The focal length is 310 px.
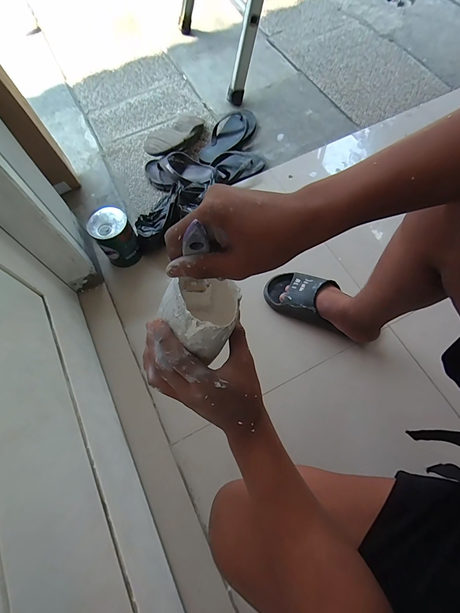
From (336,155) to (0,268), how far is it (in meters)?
0.970

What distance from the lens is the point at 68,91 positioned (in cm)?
120.5

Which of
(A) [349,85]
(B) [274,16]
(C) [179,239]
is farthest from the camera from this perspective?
(B) [274,16]

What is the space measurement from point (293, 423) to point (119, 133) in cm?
110.4

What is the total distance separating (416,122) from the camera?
1.084 m

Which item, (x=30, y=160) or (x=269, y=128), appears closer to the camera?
(x=30, y=160)

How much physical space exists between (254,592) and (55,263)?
697mm

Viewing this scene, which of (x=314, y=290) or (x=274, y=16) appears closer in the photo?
(x=314, y=290)

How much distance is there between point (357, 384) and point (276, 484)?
0.485 meters

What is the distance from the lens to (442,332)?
2.648 feet

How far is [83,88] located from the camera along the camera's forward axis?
119.8 cm

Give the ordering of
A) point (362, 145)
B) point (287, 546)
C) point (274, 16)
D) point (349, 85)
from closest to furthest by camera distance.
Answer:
1. point (287, 546)
2. point (362, 145)
3. point (349, 85)
4. point (274, 16)

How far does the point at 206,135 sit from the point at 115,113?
367mm

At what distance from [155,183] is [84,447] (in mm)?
787

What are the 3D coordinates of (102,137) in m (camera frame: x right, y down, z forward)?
(-0.448, -0.595, 1.093)

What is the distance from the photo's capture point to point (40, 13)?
144.0 centimetres

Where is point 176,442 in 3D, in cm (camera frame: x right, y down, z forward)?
(-12.0, 30.3, 69.1)

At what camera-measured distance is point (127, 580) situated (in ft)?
1.441

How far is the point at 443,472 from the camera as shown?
1.410 feet

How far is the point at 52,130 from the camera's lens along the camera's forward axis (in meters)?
1.118

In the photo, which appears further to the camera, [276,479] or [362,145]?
[362,145]

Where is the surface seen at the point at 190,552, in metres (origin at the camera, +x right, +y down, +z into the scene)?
(-0.077, 0.478, 0.603)

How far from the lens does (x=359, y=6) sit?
1.310 m
